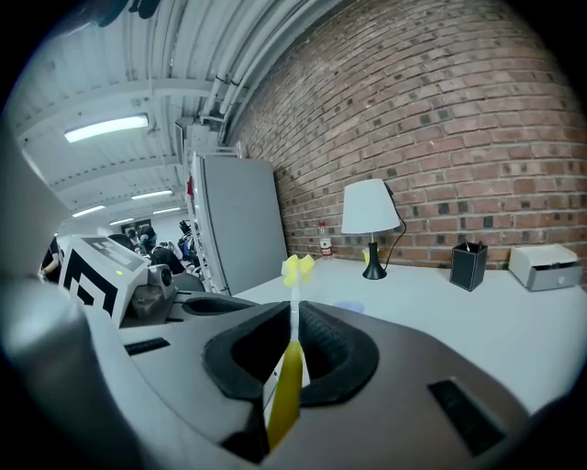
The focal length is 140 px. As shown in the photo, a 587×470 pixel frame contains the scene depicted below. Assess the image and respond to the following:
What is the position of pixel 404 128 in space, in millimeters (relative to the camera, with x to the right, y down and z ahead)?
(439, -415, 391)

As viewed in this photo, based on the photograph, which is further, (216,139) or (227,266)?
(216,139)

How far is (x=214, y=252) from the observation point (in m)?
0.733

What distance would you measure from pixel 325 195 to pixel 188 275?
1063mm

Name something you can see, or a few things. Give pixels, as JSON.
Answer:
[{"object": "brush", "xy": [295, 269]}]

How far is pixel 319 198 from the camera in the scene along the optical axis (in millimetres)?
808

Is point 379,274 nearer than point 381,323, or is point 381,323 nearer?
point 381,323

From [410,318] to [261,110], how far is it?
170.4 centimetres

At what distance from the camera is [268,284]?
62.0cm

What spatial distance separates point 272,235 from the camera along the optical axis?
38.94 inches

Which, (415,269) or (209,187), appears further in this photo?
(209,187)

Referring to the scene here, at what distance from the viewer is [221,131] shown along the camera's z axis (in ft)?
5.385

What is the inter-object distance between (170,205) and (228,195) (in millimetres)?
4159

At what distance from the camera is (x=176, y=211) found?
3.754 metres

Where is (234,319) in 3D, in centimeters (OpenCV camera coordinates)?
(-3.5, 5.0, 6.9)

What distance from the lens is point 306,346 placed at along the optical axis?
8.7 centimetres

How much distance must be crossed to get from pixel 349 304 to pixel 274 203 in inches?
34.21

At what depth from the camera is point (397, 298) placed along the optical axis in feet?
1.081
